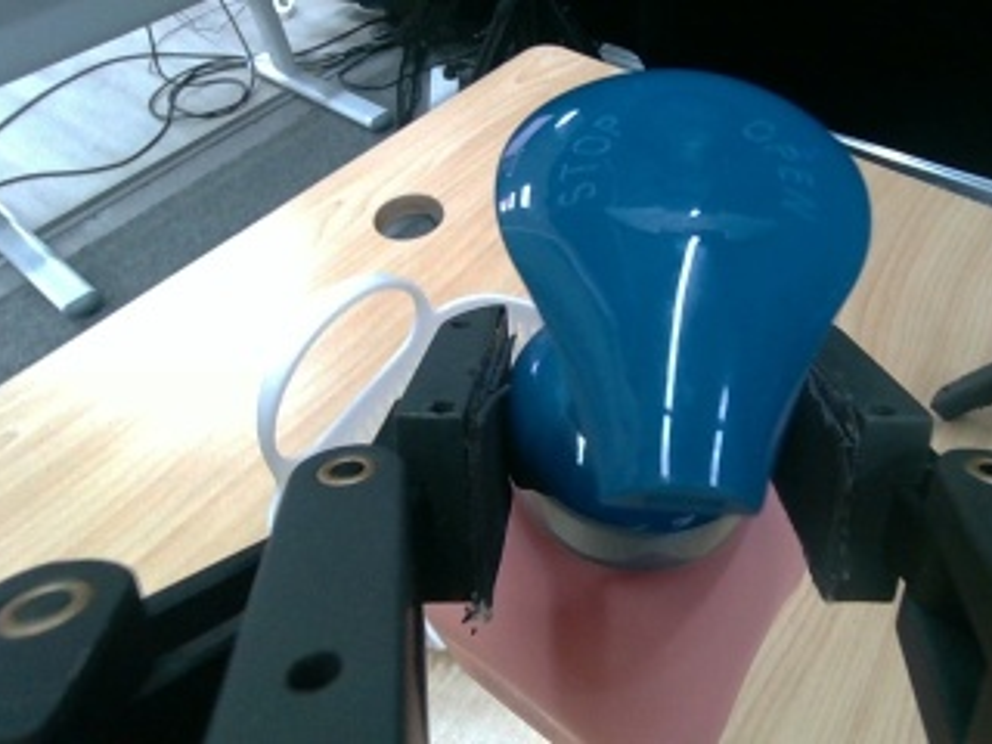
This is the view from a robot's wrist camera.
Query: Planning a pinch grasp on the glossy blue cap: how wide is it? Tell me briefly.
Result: Approximately 0.037 m.
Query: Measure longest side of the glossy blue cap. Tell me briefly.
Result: Somewhere around 0.054 m.
